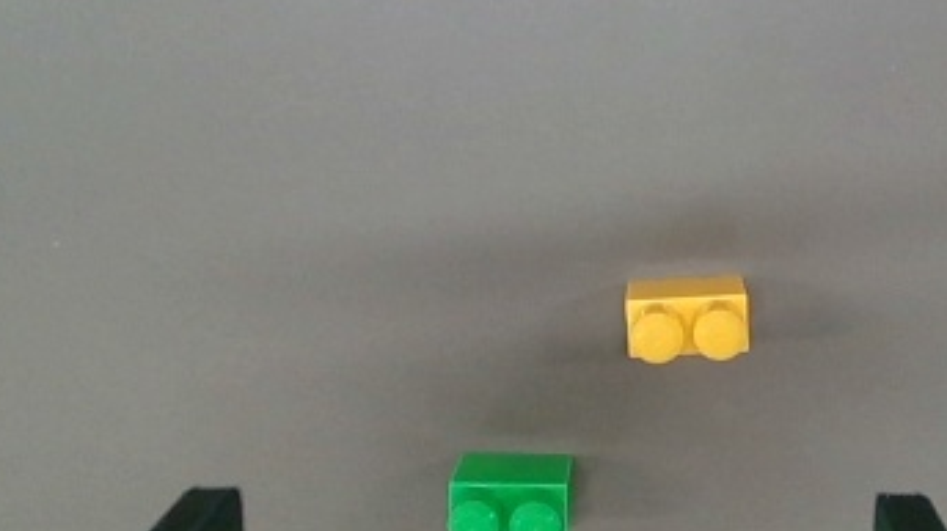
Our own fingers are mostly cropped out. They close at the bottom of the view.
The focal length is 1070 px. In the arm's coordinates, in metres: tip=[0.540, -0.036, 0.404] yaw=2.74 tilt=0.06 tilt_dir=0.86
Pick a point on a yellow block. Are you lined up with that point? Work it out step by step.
Yellow block: at (686, 315)
Spot straight below the gripper: (626, 118)
Error right in the image: about 0.031 m
Error up in the image: about -0.100 m
Image right, in the arm's axes = (cos(yaw), sin(yaw)) = (cos(2.74), sin(2.74)) = (-0.920, 0.391)
Image up, in the arm's axes = (-sin(yaw), cos(yaw)) = (-0.391, -0.920)
Move = error right * image right + error up * image up = 0.031 * (-0.920, 0.391) + (-0.100) * (-0.391, -0.920) = (0.011, 0.104) m
Goal = tip + move = (0.540, -0.036) + (0.011, 0.104) = (0.551, 0.068) m
Distance to move = sqrt(0.011^2 + 0.104^2) = 0.105 m
Lined up (within 0.02 m)? 0.105 >= 0.02, so no
